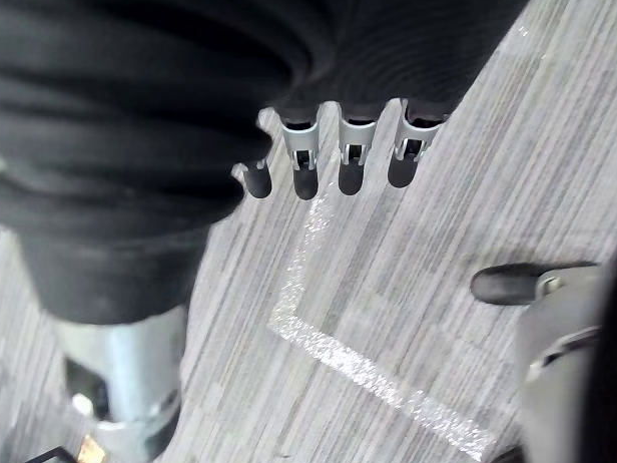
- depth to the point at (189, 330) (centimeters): 77.0
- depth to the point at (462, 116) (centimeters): 55.4
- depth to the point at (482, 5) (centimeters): 6.1
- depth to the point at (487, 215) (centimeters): 53.3
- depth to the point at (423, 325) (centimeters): 56.4
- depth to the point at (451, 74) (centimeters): 7.8
